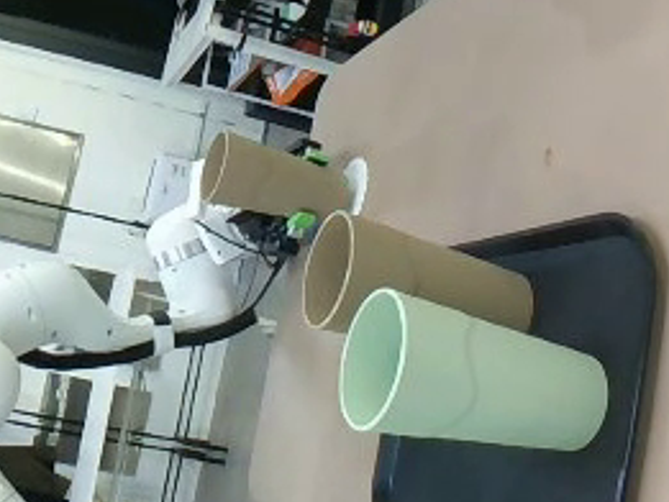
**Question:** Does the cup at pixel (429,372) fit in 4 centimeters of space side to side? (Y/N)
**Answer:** N

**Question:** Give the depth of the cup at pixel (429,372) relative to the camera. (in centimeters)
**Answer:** About 51 centimeters.

